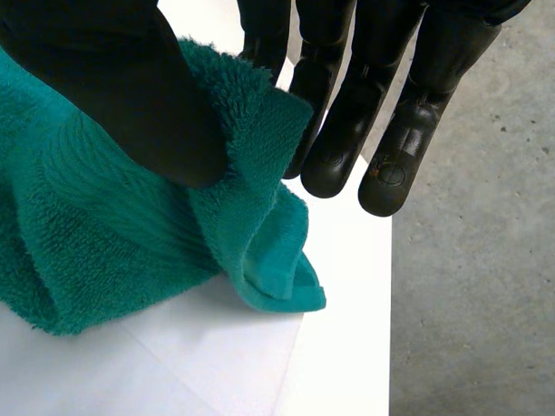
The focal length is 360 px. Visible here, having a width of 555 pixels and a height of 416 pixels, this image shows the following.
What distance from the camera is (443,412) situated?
0.911m

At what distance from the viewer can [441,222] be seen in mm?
680

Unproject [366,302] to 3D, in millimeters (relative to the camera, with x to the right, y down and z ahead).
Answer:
(94, 99, 378)

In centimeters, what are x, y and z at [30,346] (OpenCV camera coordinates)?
(-9.7, 5.5, 13.8)

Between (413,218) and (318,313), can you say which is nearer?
(318,313)

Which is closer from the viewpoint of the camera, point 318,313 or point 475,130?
point 318,313

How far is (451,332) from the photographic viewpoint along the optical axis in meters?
0.789

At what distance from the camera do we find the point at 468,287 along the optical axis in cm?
72.7

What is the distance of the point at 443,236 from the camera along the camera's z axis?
69.2 cm

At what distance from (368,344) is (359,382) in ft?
0.151

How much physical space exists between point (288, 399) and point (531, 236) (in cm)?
61.3

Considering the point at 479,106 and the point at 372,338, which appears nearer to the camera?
the point at 372,338

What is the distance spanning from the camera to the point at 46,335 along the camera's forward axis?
0.144 meters

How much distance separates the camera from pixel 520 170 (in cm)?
59.8

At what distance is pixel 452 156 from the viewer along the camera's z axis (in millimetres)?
618

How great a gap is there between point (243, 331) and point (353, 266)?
195 millimetres

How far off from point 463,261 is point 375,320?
16.59 inches
